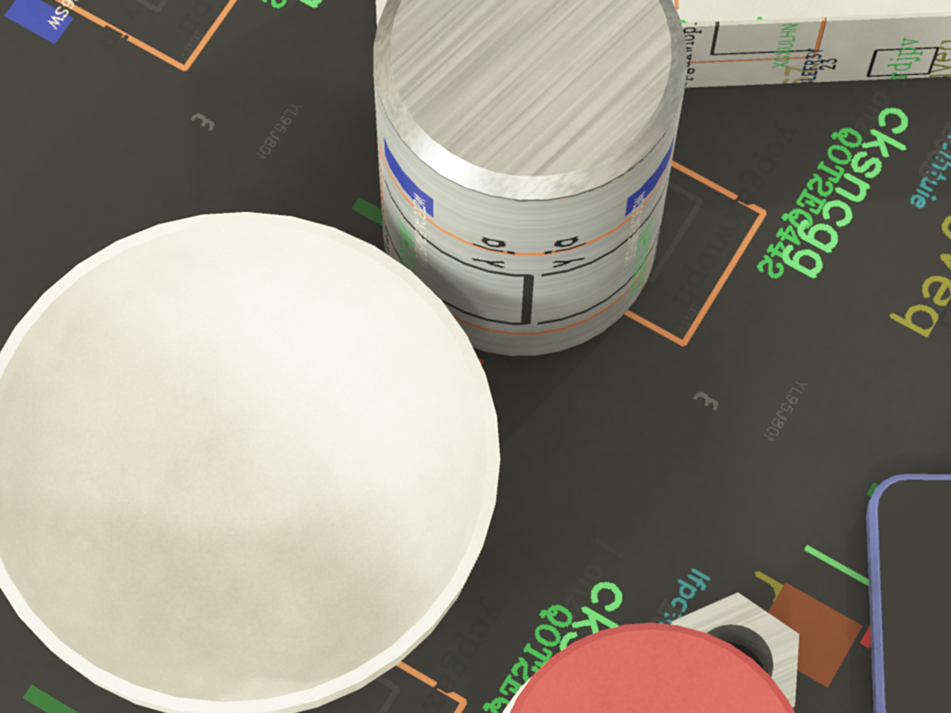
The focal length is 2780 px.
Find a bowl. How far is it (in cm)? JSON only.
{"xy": [240, 465], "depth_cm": 72.5}
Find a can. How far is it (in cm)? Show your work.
Pixel: (528, 158)
Edge pixels: (380, 178), (668, 178)
Size in the image = 668 − 380 = 288 px
Physical size ≈ 7.2 cm
Distance from the camera = focal length × physical size / size in the image = 2780 × 7.2 / 288 = 69.5 cm
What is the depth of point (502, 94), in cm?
64.6
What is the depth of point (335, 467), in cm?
72.4
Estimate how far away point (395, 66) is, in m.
0.65
